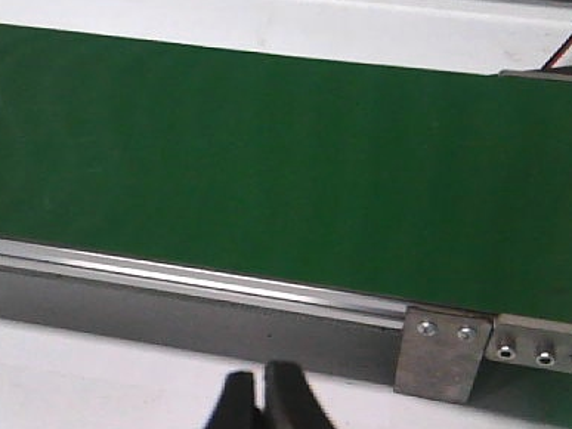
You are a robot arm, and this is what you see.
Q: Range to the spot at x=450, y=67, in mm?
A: approximately 466 mm
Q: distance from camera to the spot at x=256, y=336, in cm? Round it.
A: approximately 34 cm
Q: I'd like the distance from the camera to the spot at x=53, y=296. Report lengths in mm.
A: approximately 354 mm
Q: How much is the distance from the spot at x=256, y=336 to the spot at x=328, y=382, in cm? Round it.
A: approximately 4 cm
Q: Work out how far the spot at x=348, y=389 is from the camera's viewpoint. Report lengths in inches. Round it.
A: approximately 13 in
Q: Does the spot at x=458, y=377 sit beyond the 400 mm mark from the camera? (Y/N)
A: N
